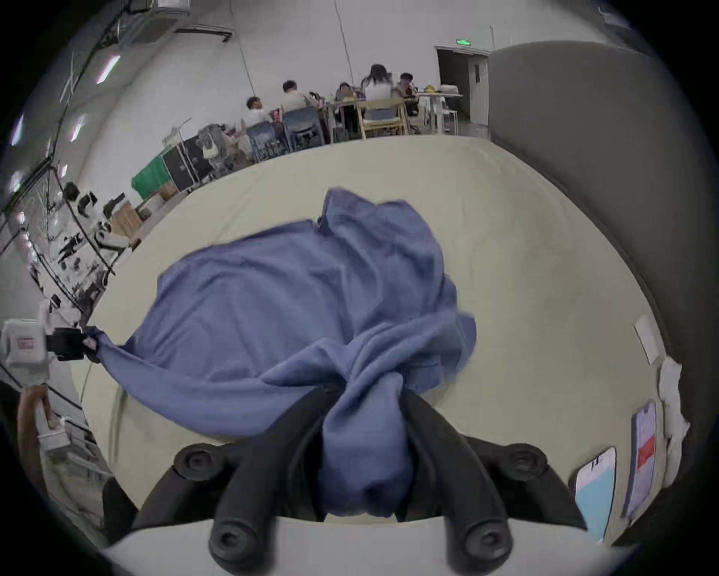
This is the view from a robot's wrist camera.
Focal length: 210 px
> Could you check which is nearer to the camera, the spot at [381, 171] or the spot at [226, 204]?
spot at [381, 171]
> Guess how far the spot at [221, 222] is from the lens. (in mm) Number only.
550
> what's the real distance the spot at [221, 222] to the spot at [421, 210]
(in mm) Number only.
569
